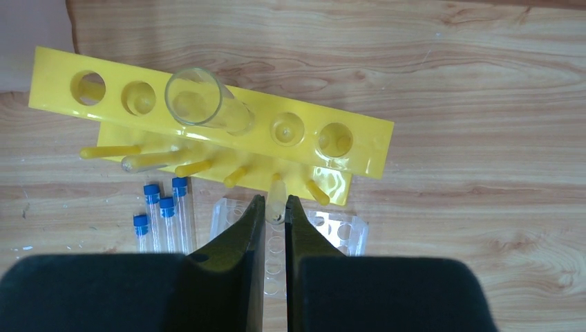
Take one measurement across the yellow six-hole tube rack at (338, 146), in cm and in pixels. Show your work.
Physical span ≈ 22.6 cm
Edge pixels: (30, 95), (384, 168)
Span in the image = √((384 - 30)² + (168 - 95)²) = 361 px
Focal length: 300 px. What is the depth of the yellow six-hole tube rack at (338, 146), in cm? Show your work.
Depth = focal length × physical span / span in the image = 300 × 22.6 / 361 = 18.8 cm
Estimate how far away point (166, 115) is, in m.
0.187
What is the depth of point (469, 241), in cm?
29.1
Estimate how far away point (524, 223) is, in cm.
29.2
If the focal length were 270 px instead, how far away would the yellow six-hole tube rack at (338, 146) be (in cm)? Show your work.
Depth = focal length × physical span / span in the image = 270 × 22.6 / 361 = 16.9 cm
